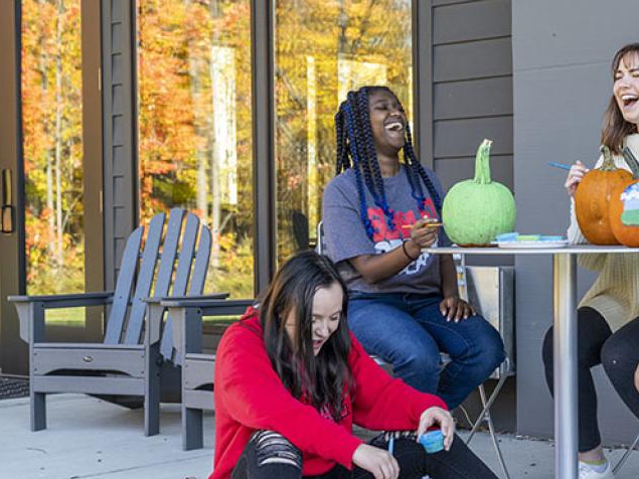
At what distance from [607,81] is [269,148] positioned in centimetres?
188

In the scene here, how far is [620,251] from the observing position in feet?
9.28

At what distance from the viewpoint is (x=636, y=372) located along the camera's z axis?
2997 mm

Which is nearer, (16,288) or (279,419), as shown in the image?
(279,419)

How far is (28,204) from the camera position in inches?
272

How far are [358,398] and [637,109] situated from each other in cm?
113

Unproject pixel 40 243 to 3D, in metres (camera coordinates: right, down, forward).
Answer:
(-1.49, 0.02, 6.85)

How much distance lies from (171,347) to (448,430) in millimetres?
2407

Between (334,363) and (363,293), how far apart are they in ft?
2.95

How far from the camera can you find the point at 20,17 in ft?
22.7

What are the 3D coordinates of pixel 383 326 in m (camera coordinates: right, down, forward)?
(0.19, 0.25, 3.62)

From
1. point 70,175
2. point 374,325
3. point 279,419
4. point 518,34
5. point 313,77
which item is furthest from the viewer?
point 70,175

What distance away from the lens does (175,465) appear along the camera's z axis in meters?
4.32

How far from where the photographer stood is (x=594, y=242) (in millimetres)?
3067

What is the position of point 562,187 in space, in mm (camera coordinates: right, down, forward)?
(877, -188, 4523)

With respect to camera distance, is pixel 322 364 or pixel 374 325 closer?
pixel 322 364

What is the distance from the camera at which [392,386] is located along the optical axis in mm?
2912

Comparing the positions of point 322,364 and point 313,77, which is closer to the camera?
point 322,364

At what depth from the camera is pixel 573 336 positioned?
3107 millimetres

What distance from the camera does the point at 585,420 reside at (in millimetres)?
3496

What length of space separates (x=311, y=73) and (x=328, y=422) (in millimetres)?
3136

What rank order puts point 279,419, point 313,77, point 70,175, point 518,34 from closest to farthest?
point 279,419 → point 518,34 → point 313,77 → point 70,175

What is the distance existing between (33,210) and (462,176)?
2.83m
